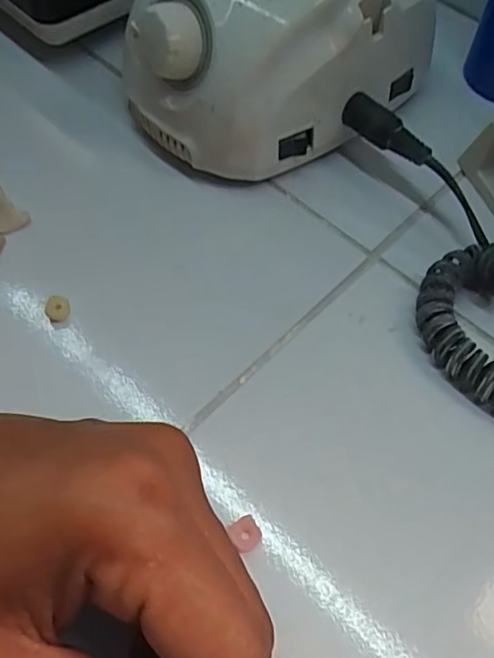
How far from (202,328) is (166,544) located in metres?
0.315

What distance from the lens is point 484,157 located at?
280 millimetres

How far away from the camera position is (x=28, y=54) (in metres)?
0.321

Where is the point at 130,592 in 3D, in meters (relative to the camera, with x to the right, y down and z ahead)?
(-0.025, 0.058, 0.127)

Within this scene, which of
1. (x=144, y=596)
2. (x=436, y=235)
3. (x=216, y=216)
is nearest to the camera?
(x=144, y=596)

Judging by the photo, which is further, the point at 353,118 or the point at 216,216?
the point at 216,216

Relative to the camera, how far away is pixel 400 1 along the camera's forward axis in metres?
0.261

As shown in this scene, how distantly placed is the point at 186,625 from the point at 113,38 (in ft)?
0.967

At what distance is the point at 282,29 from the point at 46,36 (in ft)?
0.424

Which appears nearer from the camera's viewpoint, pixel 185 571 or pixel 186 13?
pixel 185 571

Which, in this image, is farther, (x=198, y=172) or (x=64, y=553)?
(x=198, y=172)

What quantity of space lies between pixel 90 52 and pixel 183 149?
0.090 meters

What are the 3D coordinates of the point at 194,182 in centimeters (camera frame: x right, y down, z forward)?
(-2.4, -7.1, 28.8)

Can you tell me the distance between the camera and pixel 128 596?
0.127m

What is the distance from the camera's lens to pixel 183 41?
0.784 ft

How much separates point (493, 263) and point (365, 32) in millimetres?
115

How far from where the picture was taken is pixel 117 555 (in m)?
0.127

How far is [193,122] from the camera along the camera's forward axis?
0.259m

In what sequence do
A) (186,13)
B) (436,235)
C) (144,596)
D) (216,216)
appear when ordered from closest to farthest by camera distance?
1. (144,596)
2. (186,13)
3. (436,235)
4. (216,216)

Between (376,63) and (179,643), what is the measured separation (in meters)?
0.250

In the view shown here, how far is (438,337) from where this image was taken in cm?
23.0

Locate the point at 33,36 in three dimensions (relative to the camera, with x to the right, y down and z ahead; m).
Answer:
(-0.105, -0.145, 0.305)

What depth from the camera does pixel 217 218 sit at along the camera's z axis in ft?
1.052
